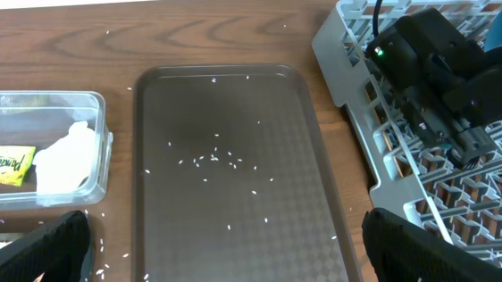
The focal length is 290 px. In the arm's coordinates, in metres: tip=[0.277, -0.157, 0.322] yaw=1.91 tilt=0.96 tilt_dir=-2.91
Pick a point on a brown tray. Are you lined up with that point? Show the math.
Brown tray: at (297, 139)
Going straight down, the gripper lands at: (185, 263)
Gap right in the picture ≈ 0.169 m
Gap up in the picture ≈ 0.188 m
Picture right, in the arm's axes = (cos(yaw), sin(yaw)) = (cos(1.91), sin(1.91)) = (-0.333, 0.943)
Picture up, in the arm's axes = (-sin(yaw), cos(yaw)) = (-0.943, -0.333)
Move = gap right · picture right + gap up · picture up = 0.169 · (-0.333, 0.943) + 0.188 · (-0.943, -0.333) = (-0.234, 0.097) m
Goal = tip + move = (0.277, -0.157) + (-0.234, 0.097) = (0.043, -0.060) m
Distance to move = √((-0.234)² + 0.097²) = 0.253 m
Lined up (within 0.02 m)? 0.253 ≥ 0.02, so no
